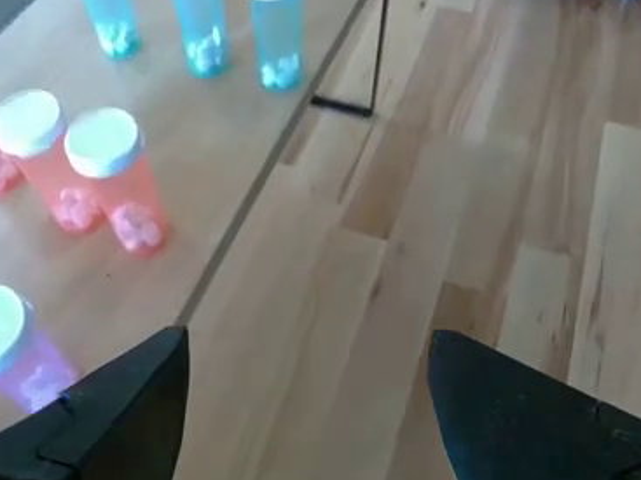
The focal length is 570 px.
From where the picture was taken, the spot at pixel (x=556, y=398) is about 3.1 in away.
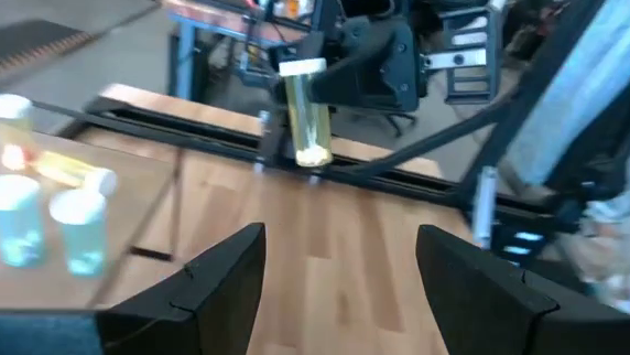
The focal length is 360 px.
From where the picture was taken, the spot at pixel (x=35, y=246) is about 9.7 in away.
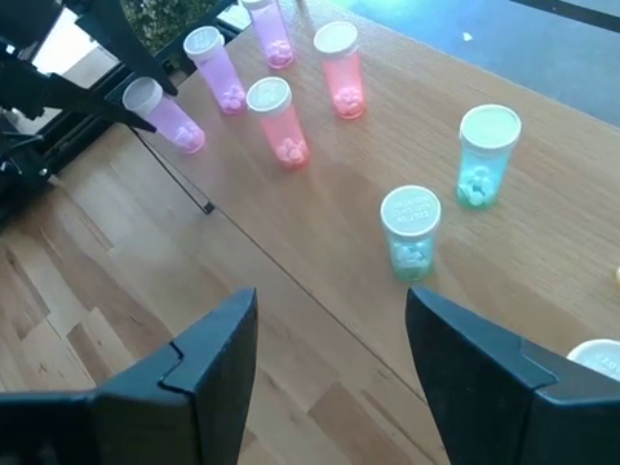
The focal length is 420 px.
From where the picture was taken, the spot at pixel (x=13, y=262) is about 20.1 in away.
